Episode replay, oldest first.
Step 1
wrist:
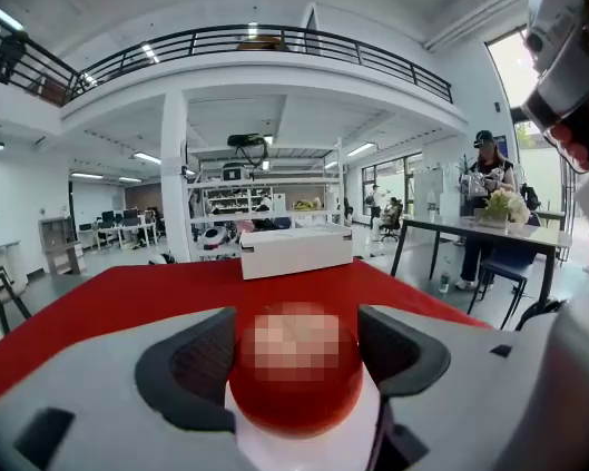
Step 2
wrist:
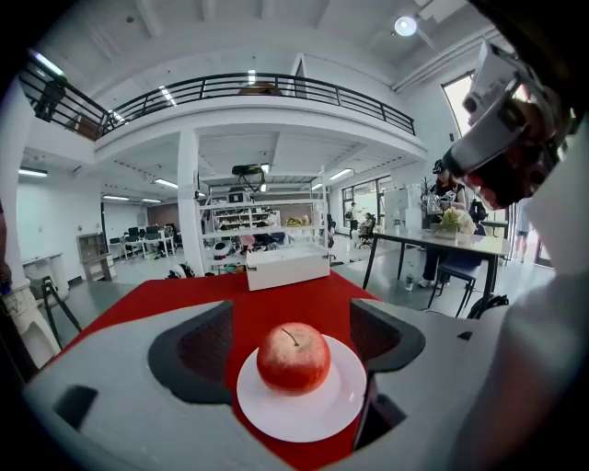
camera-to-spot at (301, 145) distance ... 3.0 m.
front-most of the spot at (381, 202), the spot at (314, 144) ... The spot at (314, 144).
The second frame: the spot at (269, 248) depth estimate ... 2.2 m.
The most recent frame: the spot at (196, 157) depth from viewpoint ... 1.7 m.
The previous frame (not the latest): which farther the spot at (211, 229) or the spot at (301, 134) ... The spot at (301, 134).
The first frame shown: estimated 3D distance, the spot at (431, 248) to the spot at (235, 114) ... 4.5 m.
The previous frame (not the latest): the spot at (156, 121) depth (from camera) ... 2.2 m.
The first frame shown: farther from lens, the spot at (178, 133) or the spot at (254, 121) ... The spot at (254, 121).
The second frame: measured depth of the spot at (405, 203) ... 3.3 m.
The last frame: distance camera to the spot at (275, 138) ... 2.6 m.
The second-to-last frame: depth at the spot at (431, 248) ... 2.6 m.
